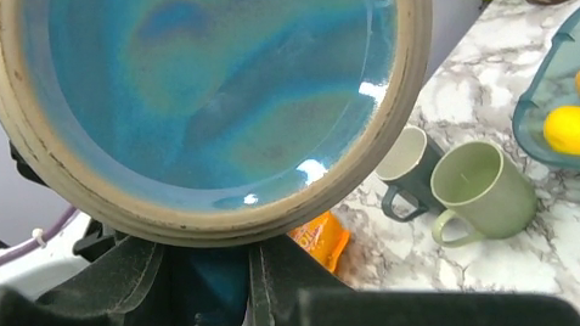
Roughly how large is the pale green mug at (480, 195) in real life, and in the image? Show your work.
Physical span ≈ 11.4 cm
Endpoints: (471, 143), (488, 238)
Apparent span = √((488 - 471)² + (238 - 143)²) = 97 px
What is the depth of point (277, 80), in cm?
9.3
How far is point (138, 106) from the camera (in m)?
0.09
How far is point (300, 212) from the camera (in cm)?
9.2
